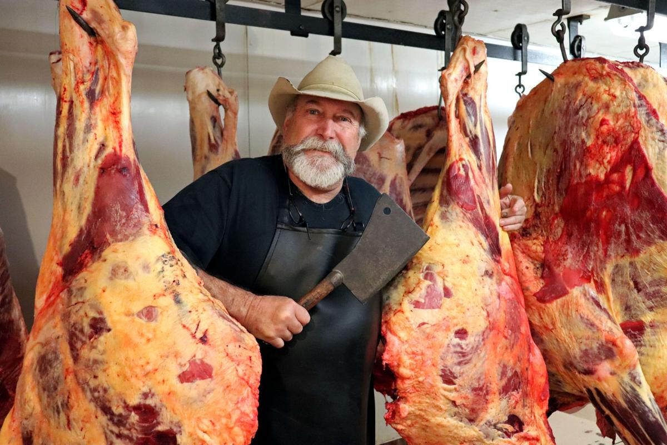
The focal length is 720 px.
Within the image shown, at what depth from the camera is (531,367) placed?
7.07ft

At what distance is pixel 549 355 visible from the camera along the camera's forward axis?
2.35m

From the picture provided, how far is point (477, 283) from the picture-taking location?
2031 mm

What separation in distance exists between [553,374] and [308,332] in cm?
87

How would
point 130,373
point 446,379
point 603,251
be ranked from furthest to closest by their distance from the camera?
1. point 603,251
2. point 446,379
3. point 130,373

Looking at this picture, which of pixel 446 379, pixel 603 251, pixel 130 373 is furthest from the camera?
pixel 603 251

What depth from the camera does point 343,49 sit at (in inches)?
155

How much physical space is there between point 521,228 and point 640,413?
0.70 metres

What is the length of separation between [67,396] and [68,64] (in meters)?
0.76

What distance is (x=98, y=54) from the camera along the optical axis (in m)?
1.68

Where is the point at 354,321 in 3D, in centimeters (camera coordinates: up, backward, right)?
(-31, -220, 6)

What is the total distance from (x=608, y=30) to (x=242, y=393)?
11.6ft

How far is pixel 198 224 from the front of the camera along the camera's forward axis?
2121 mm

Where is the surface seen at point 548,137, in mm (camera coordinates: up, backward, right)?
(294, -2469, 741)

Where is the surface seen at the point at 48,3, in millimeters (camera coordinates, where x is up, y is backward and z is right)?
(890, -2904, -1159)

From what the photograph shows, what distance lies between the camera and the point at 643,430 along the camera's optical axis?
218cm

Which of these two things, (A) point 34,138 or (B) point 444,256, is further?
(A) point 34,138

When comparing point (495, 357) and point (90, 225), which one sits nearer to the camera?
point (90, 225)

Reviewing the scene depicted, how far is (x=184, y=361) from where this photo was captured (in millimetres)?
1558

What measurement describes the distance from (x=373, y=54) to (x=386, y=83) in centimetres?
18

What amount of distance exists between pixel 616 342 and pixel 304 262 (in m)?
1.00

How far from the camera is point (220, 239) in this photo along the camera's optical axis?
218 centimetres

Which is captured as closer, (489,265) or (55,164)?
(55,164)
